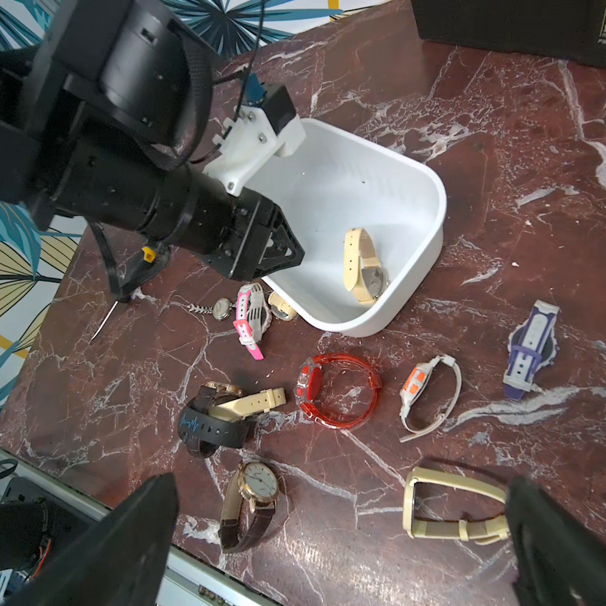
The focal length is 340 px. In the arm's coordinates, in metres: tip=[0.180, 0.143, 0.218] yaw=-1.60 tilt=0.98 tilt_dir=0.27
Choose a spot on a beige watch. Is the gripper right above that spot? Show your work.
Beige watch: pixel (364, 274)
Going straight down, the gripper lands at: (437, 484)
Error right in the picture ≈ -0.046 m
Error up in the picture ≈ 0.165 m
Picture right, in the arm's axes = (cos(yaw), sin(yaw)) = (cos(-1.60), sin(-1.60)) = (-0.029, -1.000)
Picture up, in the arm's axes = (-sin(yaw), cos(yaw)) = (1.000, -0.029)
Move = error right × picture right + error up × picture up = -0.046 × (-0.029, -1.000) + 0.165 × (1.000, -0.029) = (0.166, 0.041) m
Target = tip + move = (0.180, 0.143) + (0.166, 0.041) = (0.346, 0.184) m
Distance to move = √(0.166² + 0.041²) = 0.171 m
Lined up (within 0.02 m)? 0.171 ≥ 0.02, so no
